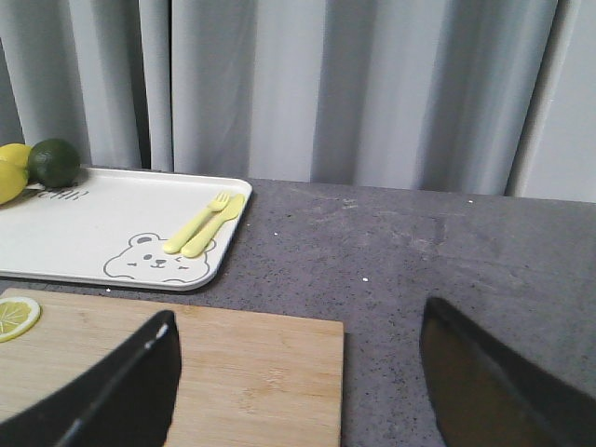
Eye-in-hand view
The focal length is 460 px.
What is the distance between the camera and the spot at pixel (302, 395)?
349 mm
How distant is the spot at pixel (67, 68) from the spot at pixel (44, 372)?
547 mm
Along the viewing direction, how far away is the spot at pixel (246, 242)?
567 mm
Depth to the spot at pixel (44, 372), please.
362 mm
Determine whether the spot at pixel (399, 268) or the spot at pixel (491, 89) is closer to the camera.
The spot at pixel (399, 268)
